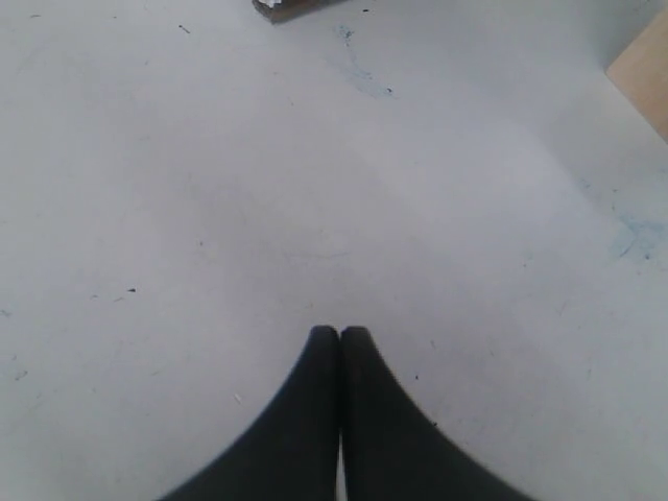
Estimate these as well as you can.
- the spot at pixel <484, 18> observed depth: 0.26 m
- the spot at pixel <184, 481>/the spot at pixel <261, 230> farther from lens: the spot at pixel <261, 230>
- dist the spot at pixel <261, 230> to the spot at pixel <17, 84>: 0.10 m
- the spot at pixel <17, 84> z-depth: 0.19 m
